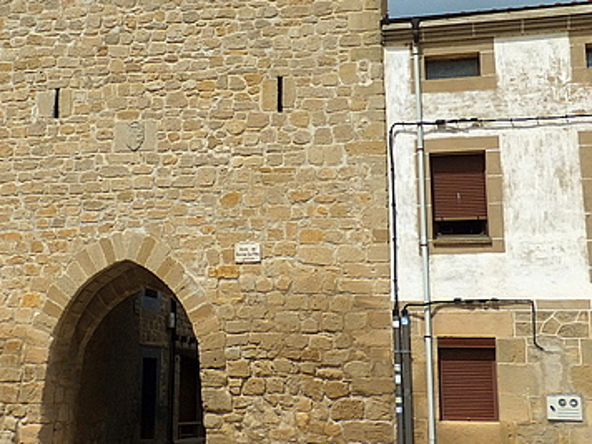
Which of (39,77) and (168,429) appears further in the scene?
(168,429)

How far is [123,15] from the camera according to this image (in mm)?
11301

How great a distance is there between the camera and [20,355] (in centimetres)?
1077

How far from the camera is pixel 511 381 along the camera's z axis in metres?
9.87

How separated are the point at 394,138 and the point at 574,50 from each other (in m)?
2.20

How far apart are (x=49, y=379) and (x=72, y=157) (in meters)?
2.87

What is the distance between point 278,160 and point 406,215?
1.65m

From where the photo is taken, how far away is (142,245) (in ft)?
35.1

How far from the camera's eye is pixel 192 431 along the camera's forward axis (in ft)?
64.9

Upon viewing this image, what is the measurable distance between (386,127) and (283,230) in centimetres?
172

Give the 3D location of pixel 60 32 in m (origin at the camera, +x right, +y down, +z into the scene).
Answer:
(-3.19, -2.58, 11.41)

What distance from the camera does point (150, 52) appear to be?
1117cm

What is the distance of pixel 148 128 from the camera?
36.0 feet

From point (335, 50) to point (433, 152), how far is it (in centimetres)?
173

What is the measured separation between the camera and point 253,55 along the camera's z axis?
1095 cm

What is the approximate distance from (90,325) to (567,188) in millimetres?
6221

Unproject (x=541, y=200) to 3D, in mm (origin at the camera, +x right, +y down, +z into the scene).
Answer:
(2663, -254, 10081)

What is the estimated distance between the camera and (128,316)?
15.4m

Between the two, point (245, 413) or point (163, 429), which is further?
point (163, 429)

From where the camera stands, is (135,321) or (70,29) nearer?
(70,29)

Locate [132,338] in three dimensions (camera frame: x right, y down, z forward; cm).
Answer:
(-295, 209, 1549)
